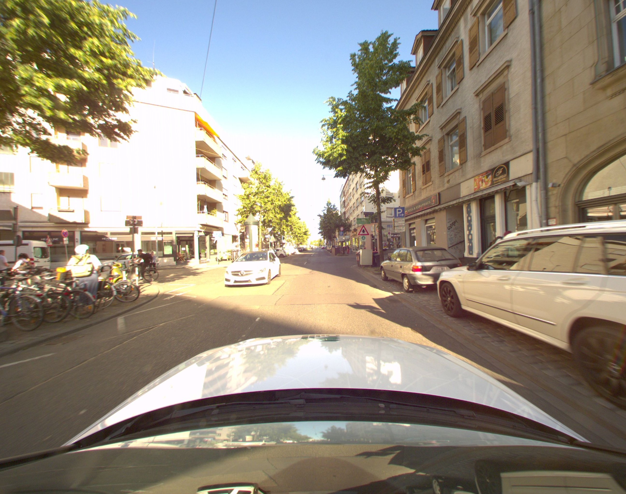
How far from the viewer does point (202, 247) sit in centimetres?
2837

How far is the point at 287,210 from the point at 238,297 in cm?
2119

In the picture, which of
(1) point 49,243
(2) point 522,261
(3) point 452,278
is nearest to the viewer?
(2) point 522,261

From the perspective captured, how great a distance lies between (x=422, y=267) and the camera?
691 cm

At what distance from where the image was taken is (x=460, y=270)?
454 cm

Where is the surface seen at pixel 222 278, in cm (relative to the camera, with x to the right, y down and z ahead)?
(-505, 171, 1247)

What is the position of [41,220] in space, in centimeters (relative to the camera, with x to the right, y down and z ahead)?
(-2286, -205, 1942)

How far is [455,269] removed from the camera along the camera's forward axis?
4824mm

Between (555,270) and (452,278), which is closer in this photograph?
(555,270)

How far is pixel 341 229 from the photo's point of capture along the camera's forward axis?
35.3 meters

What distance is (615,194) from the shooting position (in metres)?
5.86

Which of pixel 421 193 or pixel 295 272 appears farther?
pixel 421 193

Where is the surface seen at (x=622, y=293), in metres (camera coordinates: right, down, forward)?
(2.69, 0.41, 2.06)

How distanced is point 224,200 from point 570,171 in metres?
31.4

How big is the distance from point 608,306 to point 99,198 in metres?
29.4

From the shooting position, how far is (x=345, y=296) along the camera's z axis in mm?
7084

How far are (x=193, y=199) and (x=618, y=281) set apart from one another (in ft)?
88.6

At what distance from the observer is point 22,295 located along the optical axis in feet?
16.0

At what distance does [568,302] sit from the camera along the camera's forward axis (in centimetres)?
247

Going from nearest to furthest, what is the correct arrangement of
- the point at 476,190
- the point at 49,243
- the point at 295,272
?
1. the point at 476,190
2. the point at 295,272
3. the point at 49,243

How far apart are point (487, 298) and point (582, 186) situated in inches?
239

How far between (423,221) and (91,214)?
27510 millimetres

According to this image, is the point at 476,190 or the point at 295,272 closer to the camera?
the point at 476,190
